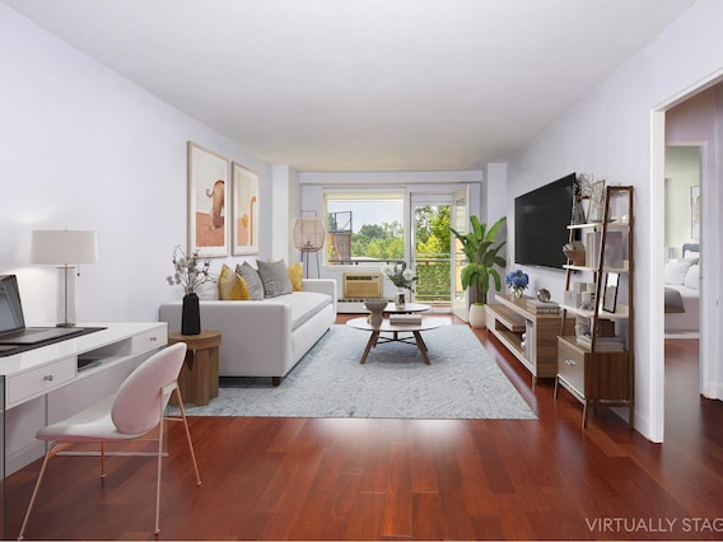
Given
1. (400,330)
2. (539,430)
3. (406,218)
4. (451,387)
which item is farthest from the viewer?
(406,218)

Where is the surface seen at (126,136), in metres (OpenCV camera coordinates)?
(-1.77, -1.01, 3.91)

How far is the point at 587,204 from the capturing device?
3994 mm

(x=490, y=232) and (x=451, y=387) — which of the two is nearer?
(x=451, y=387)

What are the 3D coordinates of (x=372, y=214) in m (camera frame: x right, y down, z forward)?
(0.19, -1.01, 9.35)

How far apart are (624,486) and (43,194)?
11.5 ft

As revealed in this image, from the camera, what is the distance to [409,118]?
508cm

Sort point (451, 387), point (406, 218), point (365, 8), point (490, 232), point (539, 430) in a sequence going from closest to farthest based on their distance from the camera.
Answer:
point (365, 8) → point (539, 430) → point (451, 387) → point (490, 232) → point (406, 218)

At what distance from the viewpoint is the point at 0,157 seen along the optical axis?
2703 millimetres

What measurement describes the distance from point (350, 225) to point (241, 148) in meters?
3.21

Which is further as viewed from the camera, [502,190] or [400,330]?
[502,190]

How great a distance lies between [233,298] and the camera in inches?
195

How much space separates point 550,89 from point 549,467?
115 inches

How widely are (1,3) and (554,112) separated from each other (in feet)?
14.1

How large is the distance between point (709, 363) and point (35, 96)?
5.00 meters

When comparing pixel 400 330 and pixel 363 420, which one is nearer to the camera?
pixel 363 420

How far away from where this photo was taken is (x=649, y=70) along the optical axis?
3269 millimetres

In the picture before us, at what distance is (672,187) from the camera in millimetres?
8441

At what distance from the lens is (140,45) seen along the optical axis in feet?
10.7

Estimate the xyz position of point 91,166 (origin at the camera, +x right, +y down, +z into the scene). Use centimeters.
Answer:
(-181, -70, 347)

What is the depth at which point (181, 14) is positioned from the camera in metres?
2.84

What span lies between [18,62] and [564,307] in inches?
153

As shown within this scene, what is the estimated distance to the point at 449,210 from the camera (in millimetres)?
9133
